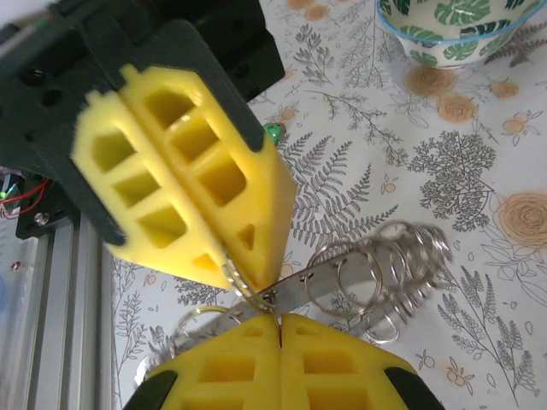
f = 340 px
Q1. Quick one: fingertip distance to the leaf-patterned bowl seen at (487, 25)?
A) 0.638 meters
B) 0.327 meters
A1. B)

